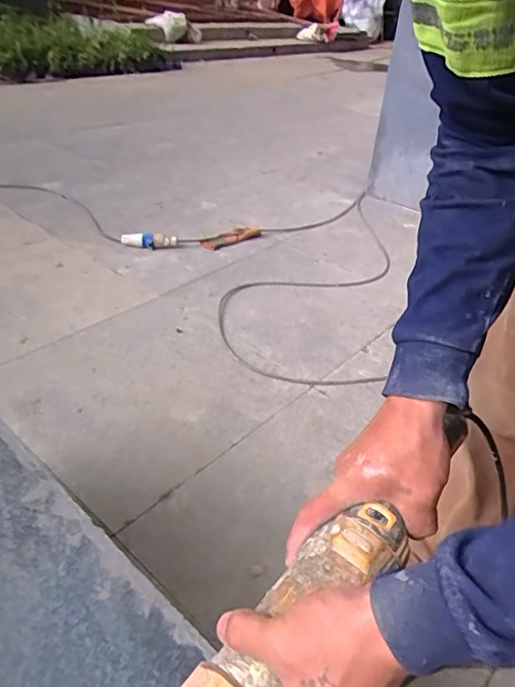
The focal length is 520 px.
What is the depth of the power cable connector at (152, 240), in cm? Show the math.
Edges: (120, 238), (178, 244)
True size ≈ 21.1 cm
Size in pixels = √((178 - 120)² + (244 - 238)²) = 58 px
Depth = focal length × true size / size in pixels = 520 × 21.1 / 58 = 189.2 cm
